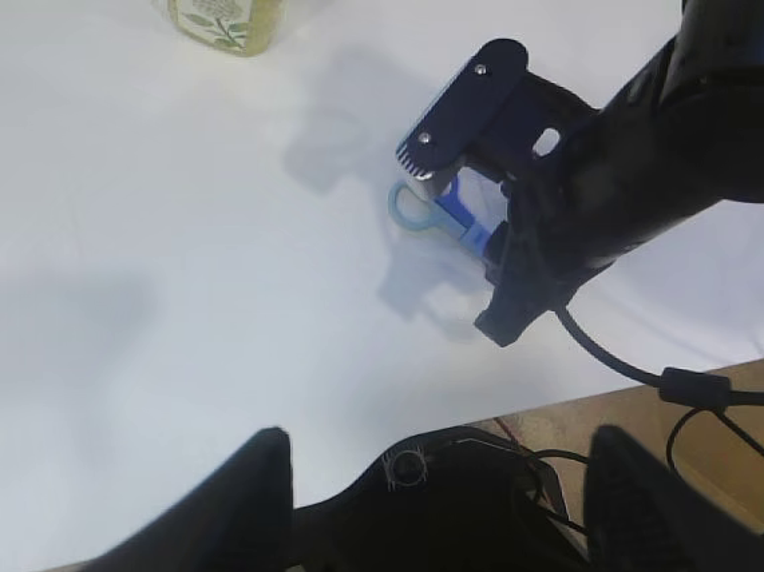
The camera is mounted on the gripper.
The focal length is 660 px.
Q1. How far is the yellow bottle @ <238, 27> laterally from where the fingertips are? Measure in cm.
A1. 11.0 cm left, roughly.

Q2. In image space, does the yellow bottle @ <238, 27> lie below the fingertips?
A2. No.

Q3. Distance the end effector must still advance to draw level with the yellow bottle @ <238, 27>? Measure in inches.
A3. The yellow bottle @ <238, 27> is 11.6 in ahead.

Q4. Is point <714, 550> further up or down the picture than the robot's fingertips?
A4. In the picture, point <714, 550> appears further down.

